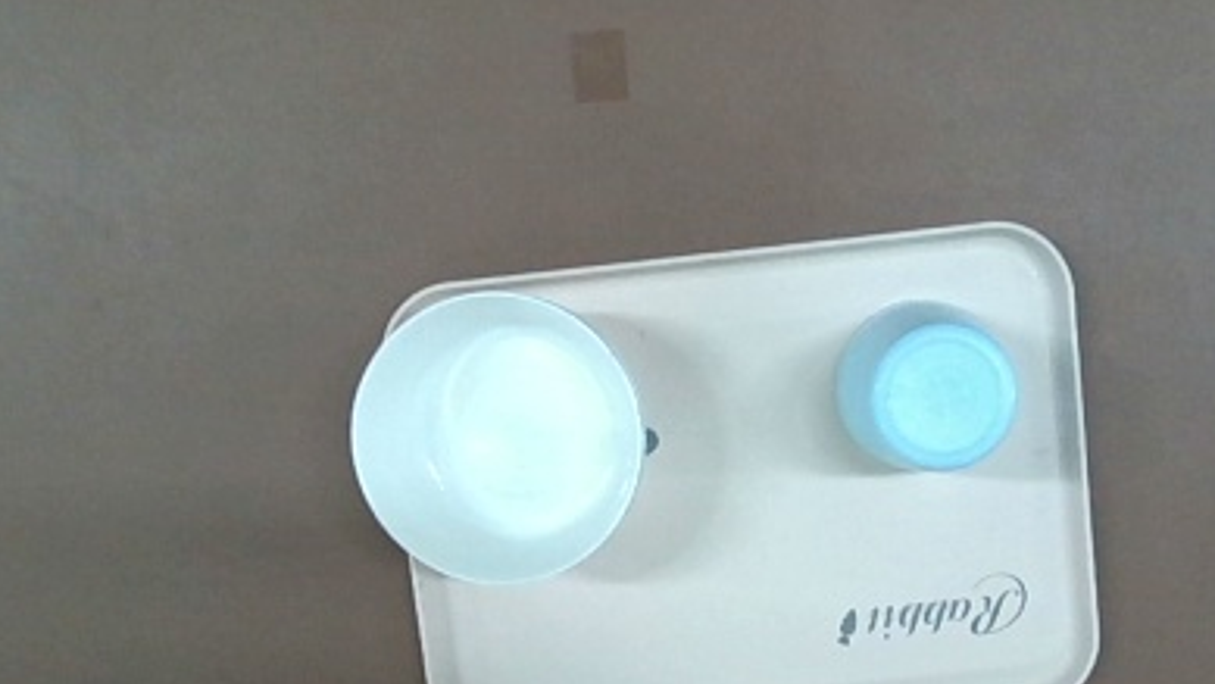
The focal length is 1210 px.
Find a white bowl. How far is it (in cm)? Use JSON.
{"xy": [498, 432], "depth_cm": 52.9}
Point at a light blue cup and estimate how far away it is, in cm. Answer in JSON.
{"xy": [922, 379], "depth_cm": 45.5}
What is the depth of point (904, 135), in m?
0.528
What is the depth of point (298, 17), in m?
0.528
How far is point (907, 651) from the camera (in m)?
0.555
